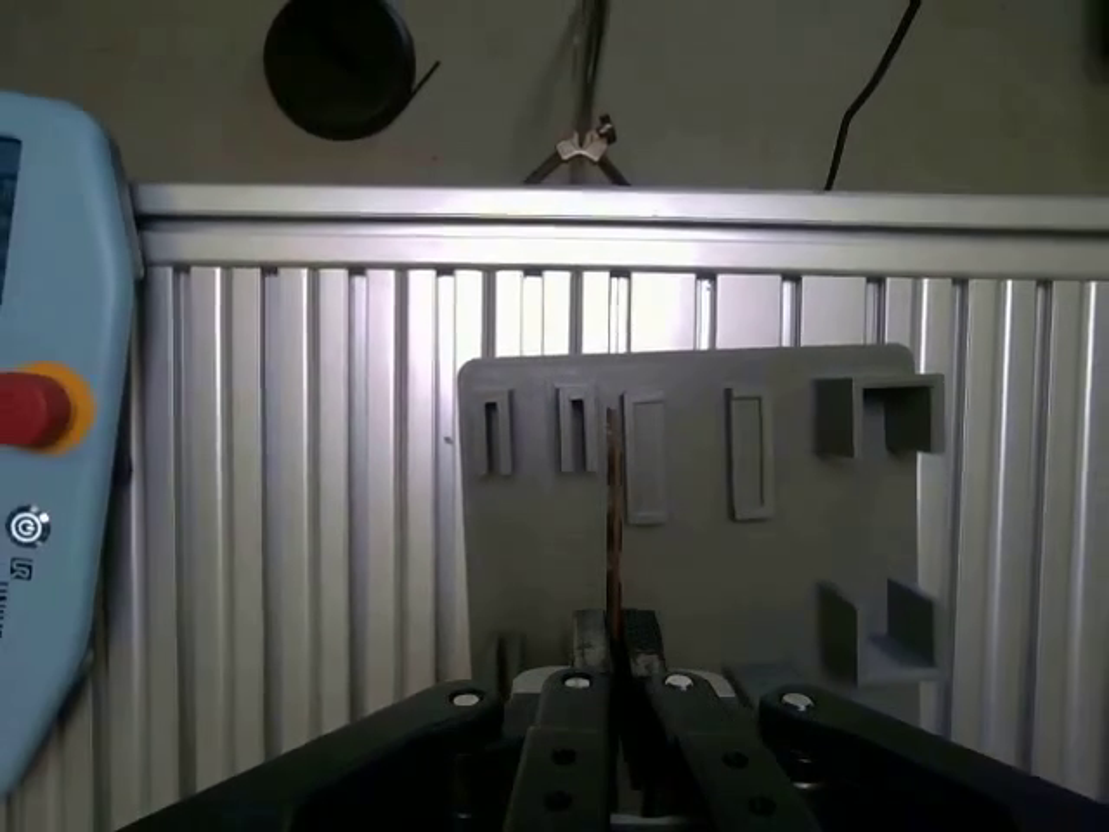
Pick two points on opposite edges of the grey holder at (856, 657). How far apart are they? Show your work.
Physical span ≈ 4.9 cm
Edge pixels: (818, 635), (936, 629)
Apparent span = √((936 − 818)² + (635 − 629)²) = 118 px
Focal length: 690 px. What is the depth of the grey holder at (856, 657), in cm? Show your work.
Distance from the camera = focal length × physical span ÷ apparent span = 690 × 4.9 ÷ 118 = 28.7 cm
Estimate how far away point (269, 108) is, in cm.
110.2
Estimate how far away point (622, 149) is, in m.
1.11
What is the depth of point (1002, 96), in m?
1.13
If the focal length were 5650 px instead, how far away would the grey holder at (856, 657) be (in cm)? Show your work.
Distance from the camera = focal length × physical span ÷ apparent span = 5650 × 4.9 ÷ 118 = 234.6 cm
